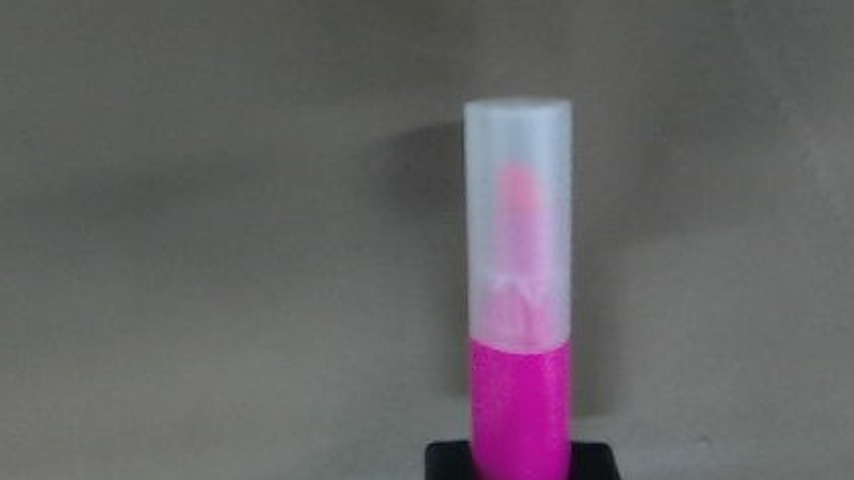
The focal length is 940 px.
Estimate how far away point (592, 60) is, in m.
0.155
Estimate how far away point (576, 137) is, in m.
0.158
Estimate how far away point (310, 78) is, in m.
0.160
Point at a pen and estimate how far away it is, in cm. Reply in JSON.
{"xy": [517, 137], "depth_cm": 13.9}
